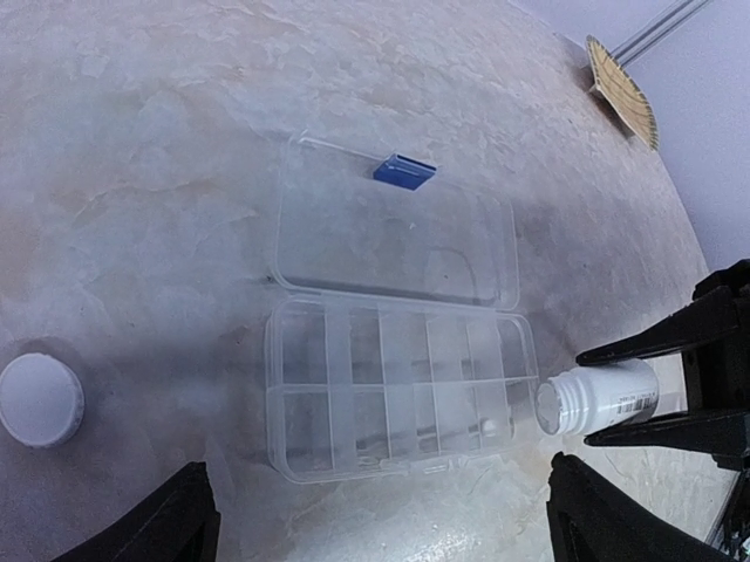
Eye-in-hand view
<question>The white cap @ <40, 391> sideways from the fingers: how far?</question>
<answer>left 10.3 centimetres</answer>
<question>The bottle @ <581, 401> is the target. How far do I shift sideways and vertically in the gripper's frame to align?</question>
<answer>right 8.6 centimetres; down 2.7 centimetres</answer>
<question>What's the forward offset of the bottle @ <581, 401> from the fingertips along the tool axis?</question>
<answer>5.6 centimetres</answer>
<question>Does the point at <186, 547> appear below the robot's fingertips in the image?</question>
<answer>yes</answer>
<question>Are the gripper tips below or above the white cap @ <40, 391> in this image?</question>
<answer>below</answer>
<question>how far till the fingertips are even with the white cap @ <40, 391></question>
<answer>0.8 centimetres</answer>
